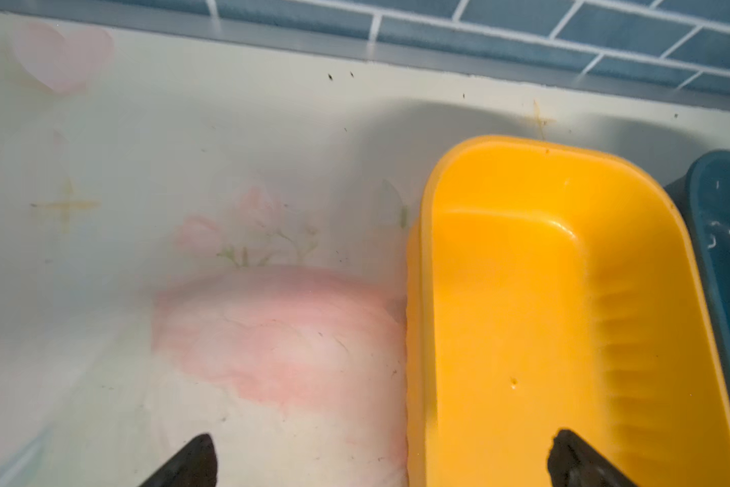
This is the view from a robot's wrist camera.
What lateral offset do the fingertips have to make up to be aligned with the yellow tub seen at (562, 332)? 12.8 centimeters right.
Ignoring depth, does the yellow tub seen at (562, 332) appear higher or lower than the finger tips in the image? Higher.
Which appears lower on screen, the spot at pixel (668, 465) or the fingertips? The spot at pixel (668, 465).
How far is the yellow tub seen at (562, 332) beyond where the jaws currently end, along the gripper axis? Approximately 12.6 centimeters.
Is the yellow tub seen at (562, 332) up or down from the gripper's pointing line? Down.
